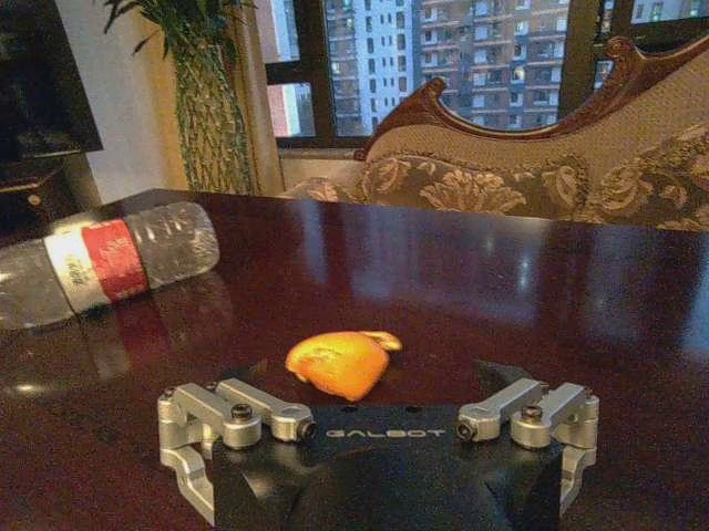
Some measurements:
Point to an orange scrap, then give the depth in cm. <340, 364>, 21 centimetres
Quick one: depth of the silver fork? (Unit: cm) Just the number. not in the image
